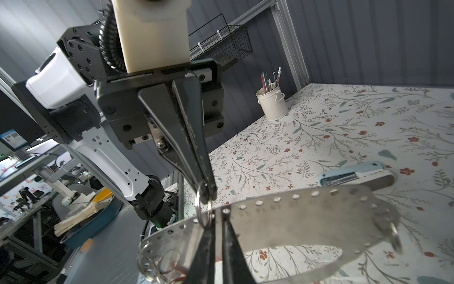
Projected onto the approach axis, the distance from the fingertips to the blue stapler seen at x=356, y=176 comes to 16.4 cm.
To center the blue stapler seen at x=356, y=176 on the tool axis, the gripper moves 25.2 cm right and 9.9 cm down.
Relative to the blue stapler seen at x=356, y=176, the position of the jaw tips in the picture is lower.
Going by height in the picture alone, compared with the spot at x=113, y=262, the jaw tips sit higher.
